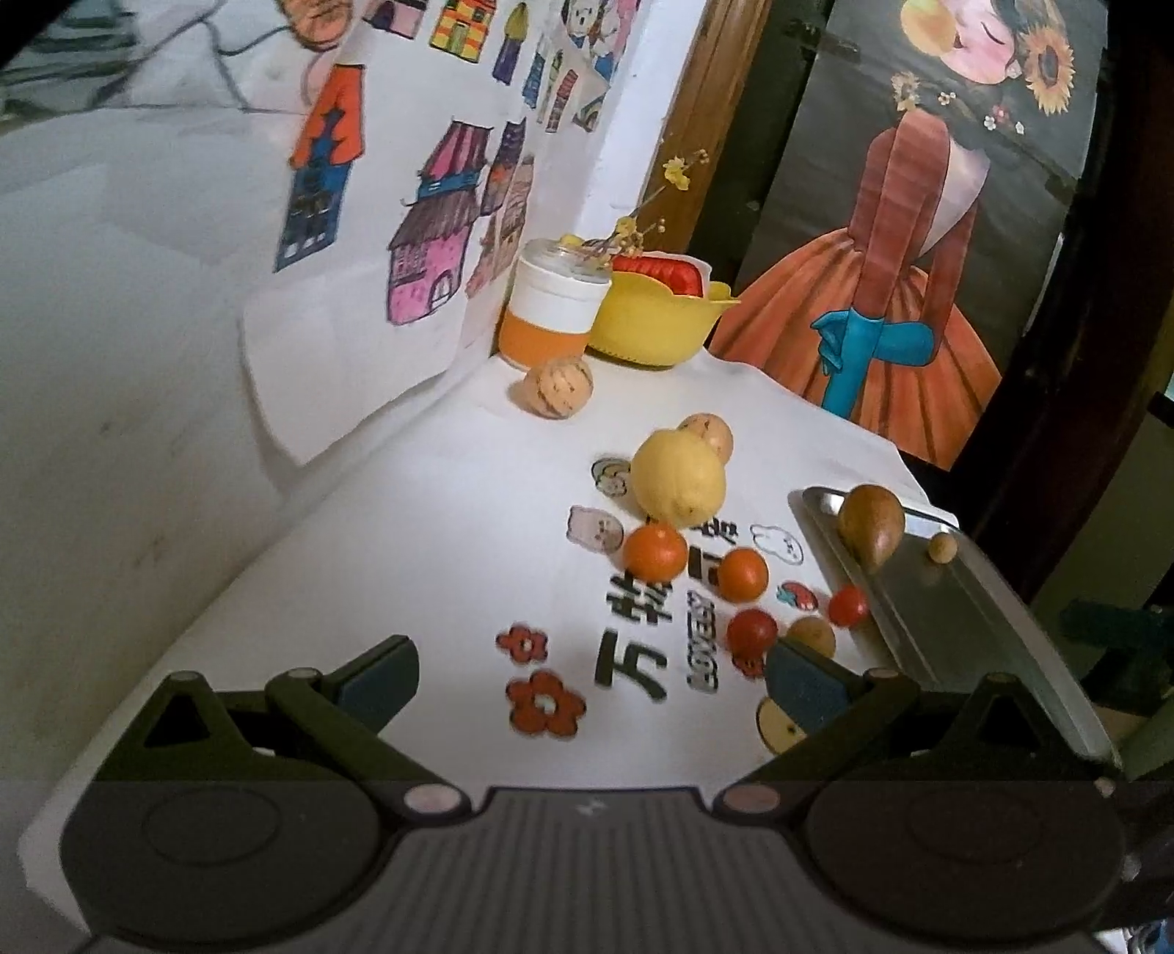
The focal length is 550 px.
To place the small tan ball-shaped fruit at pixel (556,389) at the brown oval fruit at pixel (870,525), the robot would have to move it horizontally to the right in the image.
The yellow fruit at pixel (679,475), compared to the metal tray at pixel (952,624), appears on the left side in the image.
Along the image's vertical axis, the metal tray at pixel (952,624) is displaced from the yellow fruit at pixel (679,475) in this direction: down.
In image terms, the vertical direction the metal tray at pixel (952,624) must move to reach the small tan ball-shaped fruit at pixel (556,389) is up.
